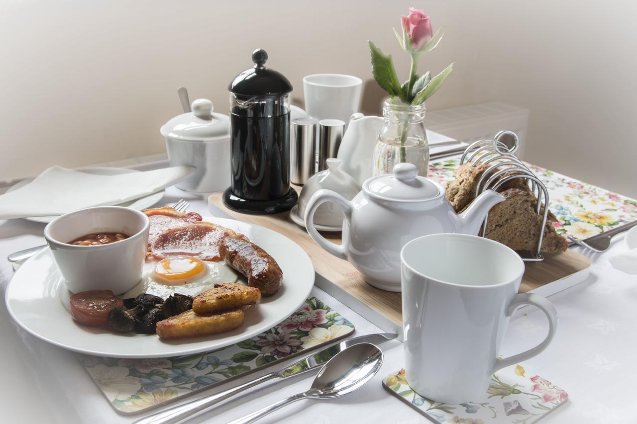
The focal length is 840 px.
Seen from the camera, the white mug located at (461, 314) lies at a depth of 59 cm.
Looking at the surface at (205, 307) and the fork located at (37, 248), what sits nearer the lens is the surface at (205, 307).
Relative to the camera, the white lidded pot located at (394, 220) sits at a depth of 72 cm.
